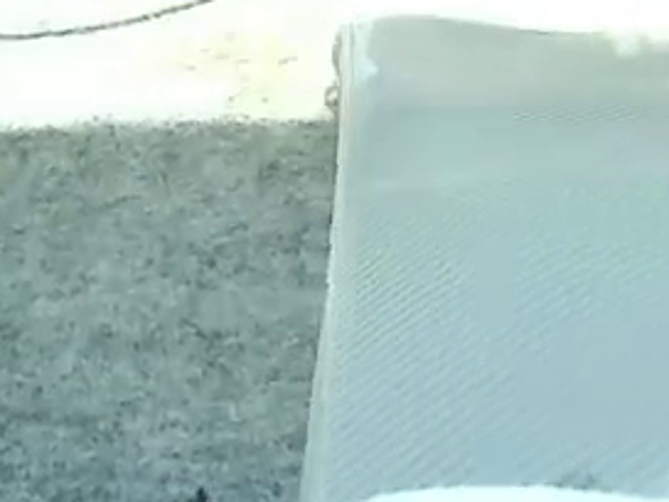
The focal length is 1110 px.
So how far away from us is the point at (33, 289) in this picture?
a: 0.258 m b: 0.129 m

a

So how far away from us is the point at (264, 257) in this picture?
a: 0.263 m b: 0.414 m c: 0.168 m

a

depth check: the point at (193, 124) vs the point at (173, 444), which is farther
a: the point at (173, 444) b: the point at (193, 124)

b

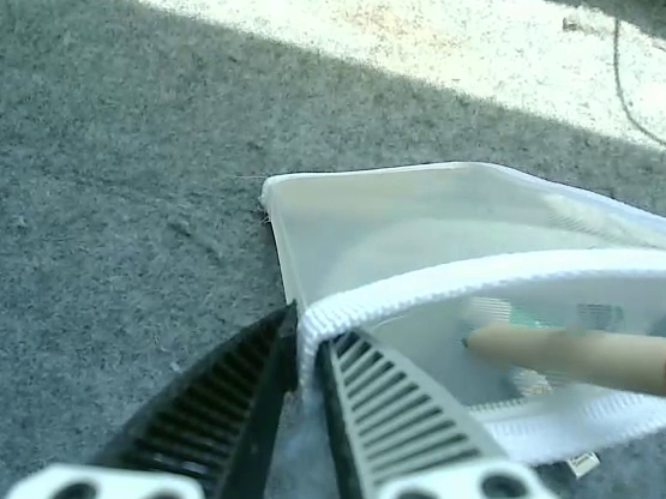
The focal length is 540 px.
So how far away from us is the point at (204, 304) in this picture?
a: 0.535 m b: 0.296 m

b

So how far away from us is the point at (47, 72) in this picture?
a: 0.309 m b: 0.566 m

a

